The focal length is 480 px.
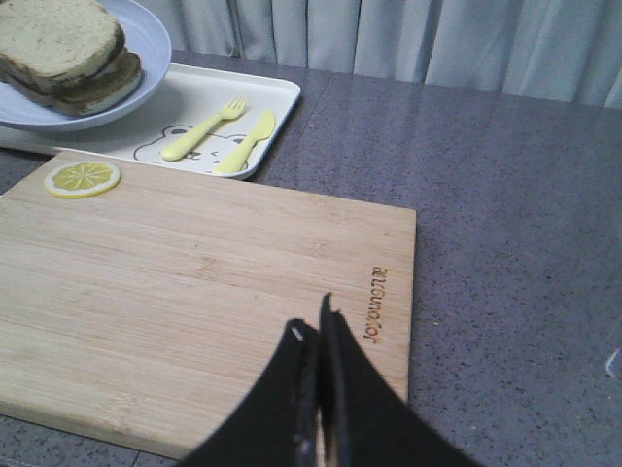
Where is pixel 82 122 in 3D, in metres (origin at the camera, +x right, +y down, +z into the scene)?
(-0.213, -0.094, 0.455)

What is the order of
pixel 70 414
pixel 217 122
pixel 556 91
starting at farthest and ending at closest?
pixel 556 91, pixel 217 122, pixel 70 414

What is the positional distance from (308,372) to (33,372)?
233mm

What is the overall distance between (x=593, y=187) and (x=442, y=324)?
287mm

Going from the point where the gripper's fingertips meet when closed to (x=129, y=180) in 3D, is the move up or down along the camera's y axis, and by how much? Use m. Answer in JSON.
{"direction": "up", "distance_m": 0.068}

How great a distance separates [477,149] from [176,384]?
432 millimetres

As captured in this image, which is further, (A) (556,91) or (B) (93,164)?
(A) (556,91)

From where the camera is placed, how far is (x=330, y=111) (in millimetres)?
611

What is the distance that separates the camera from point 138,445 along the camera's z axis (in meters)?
0.240

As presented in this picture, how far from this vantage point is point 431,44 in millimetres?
698

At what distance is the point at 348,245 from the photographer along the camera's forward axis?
1.191 ft

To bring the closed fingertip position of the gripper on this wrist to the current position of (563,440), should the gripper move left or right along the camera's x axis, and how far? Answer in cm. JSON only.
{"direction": "right", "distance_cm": 13.7}

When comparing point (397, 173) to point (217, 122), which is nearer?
point (397, 173)

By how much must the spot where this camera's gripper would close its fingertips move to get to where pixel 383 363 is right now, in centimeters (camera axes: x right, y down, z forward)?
(4.1, 5.0, 16.1)

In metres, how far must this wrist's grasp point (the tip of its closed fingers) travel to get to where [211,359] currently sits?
0.173

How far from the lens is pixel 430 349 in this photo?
309mm

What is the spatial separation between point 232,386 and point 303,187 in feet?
0.775

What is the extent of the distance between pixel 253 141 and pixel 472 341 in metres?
0.307

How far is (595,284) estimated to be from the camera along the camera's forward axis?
374mm

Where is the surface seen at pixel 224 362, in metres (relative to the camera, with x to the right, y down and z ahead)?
(-0.047, 0.079, 0.272)

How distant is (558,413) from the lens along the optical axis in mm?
279

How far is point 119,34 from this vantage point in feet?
1.562

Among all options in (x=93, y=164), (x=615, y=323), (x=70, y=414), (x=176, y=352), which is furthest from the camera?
(x=93, y=164)

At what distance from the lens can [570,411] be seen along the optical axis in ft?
0.920

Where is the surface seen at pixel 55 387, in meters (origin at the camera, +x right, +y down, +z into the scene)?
(-0.132, 0.087, 0.253)

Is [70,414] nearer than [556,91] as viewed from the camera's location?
Yes

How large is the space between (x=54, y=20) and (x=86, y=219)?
0.237m
